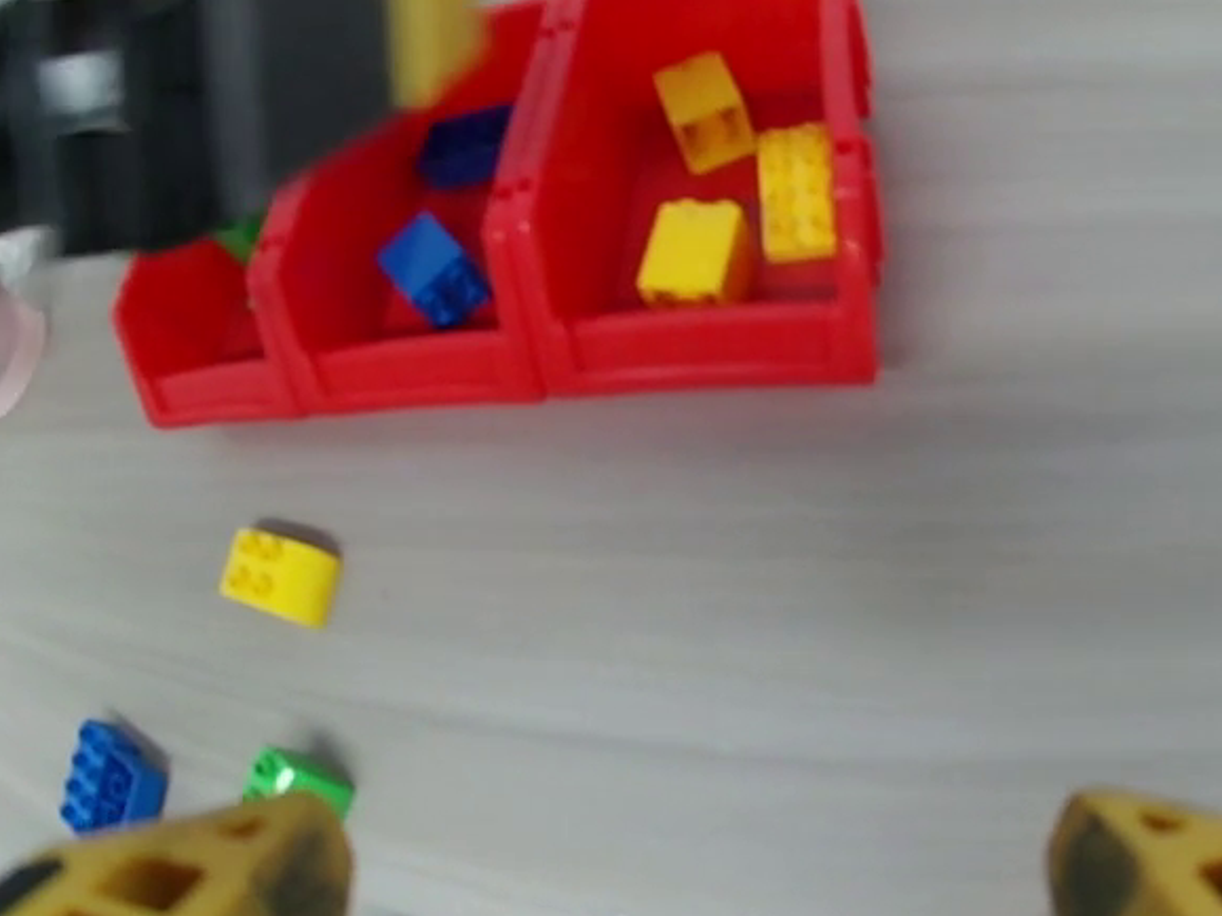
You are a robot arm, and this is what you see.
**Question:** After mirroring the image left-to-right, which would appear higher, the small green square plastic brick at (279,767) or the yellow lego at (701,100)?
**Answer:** The yellow lego

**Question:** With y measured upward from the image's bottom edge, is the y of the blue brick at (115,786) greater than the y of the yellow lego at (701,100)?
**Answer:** No

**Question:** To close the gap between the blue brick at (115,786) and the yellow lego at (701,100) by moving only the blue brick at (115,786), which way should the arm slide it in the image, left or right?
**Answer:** Right

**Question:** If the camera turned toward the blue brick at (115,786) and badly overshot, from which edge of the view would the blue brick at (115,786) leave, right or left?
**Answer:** Right

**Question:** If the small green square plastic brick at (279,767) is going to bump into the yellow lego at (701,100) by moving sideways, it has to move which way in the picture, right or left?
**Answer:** Right

